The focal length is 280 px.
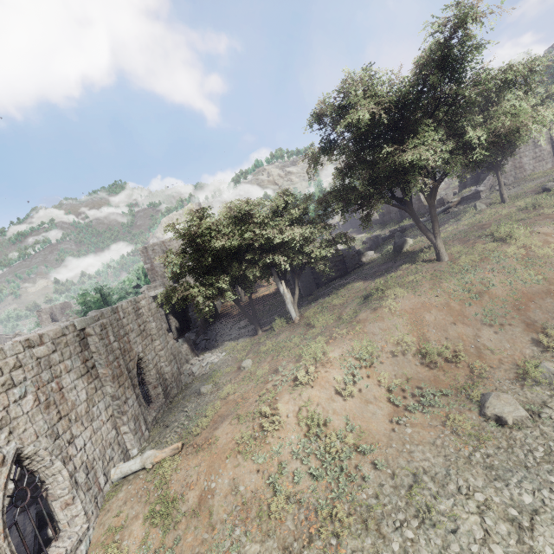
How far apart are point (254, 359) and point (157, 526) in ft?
27.4

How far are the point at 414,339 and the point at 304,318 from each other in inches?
277

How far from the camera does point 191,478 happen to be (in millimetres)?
9000

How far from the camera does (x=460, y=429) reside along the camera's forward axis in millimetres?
9039

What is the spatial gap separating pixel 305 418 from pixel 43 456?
25.6 feet

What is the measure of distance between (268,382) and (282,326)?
645 centimetres

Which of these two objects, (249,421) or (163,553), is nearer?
(163,553)

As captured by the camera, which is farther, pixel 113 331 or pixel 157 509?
pixel 113 331

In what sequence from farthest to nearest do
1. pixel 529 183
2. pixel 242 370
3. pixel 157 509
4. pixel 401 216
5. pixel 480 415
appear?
1. pixel 401 216
2. pixel 529 183
3. pixel 242 370
4. pixel 480 415
5. pixel 157 509

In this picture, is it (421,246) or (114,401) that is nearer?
(114,401)

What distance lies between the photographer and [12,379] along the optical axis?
25.4 feet

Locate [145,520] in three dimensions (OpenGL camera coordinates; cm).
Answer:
(-398, -739, -840)

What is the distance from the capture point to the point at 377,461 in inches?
332

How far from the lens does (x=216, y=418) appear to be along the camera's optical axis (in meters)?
11.2

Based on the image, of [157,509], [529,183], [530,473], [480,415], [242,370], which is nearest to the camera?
[530,473]

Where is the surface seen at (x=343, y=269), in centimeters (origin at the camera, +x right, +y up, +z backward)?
(636, 71, -2661)

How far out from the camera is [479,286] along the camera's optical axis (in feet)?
44.4

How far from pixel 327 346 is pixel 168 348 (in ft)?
36.2

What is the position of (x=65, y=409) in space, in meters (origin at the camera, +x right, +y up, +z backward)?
(-6.98, -4.38, -9.13)

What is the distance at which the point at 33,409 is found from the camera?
812cm

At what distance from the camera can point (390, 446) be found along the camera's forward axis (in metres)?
8.87

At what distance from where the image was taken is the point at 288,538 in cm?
722

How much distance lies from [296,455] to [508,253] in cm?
1467
